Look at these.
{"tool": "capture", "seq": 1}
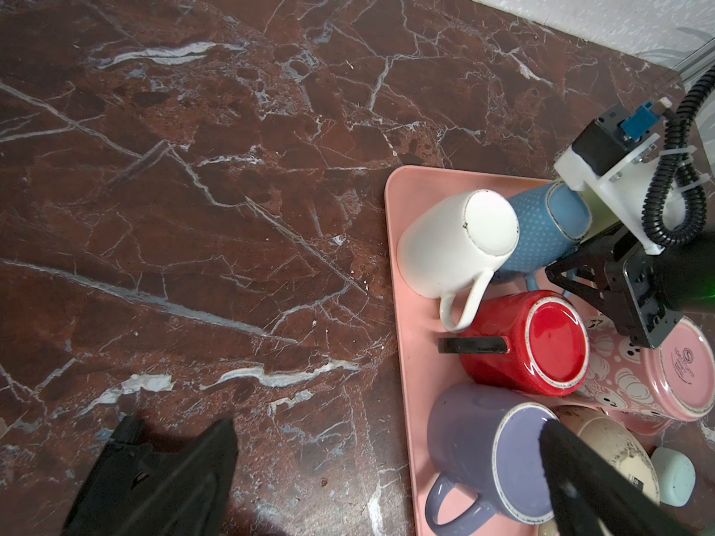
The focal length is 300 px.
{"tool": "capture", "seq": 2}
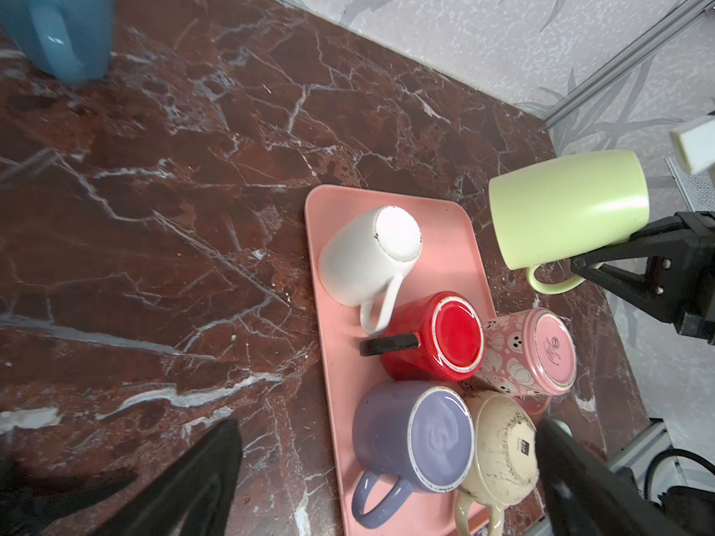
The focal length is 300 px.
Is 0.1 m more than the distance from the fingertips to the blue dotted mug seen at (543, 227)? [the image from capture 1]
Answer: No
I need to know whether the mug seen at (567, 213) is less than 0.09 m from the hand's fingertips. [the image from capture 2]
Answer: No
